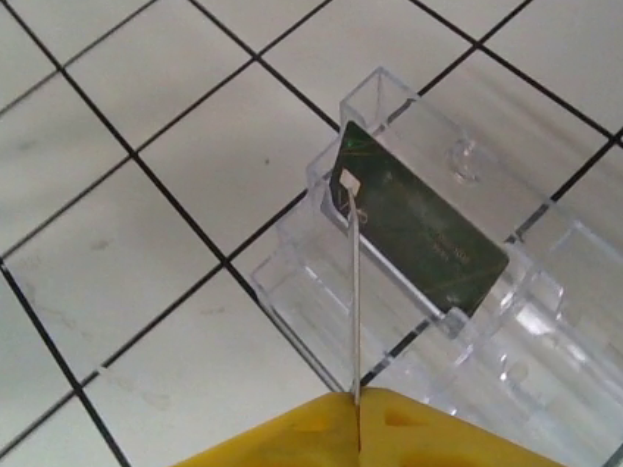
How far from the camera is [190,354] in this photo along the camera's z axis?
307 millimetres

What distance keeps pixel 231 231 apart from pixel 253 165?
0.141ft

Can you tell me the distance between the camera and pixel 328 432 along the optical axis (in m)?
0.077

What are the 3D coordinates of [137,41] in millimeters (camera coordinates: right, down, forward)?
(-120, -133, 401)

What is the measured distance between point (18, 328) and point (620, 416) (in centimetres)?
31.3

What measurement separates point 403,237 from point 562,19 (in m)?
0.207

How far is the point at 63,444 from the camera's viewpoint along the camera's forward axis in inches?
11.88

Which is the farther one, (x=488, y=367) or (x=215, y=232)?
(x=215, y=232)

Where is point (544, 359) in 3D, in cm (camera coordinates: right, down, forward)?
(11.0, 5.9, 26.9)

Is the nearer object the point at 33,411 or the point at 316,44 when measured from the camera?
the point at 33,411

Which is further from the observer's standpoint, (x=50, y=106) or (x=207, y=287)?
(x=50, y=106)

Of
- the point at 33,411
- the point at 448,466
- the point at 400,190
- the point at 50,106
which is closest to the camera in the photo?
the point at 448,466

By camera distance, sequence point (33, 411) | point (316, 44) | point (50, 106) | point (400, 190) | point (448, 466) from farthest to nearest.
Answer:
point (50, 106)
point (316, 44)
point (33, 411)
point (400, 190)
point (448, 466)

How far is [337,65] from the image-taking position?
14.18 inches

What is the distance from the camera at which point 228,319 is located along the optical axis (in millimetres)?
310

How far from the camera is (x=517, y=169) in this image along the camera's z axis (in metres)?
0.310

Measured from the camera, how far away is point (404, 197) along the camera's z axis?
224 millimetres

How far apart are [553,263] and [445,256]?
0.319 feet

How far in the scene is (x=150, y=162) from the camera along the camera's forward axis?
36.0 cm

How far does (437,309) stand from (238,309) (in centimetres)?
12.0

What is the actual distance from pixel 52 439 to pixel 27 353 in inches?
2.00

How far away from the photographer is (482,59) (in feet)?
1.118

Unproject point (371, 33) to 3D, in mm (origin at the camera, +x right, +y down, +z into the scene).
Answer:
(38, -128, 365)
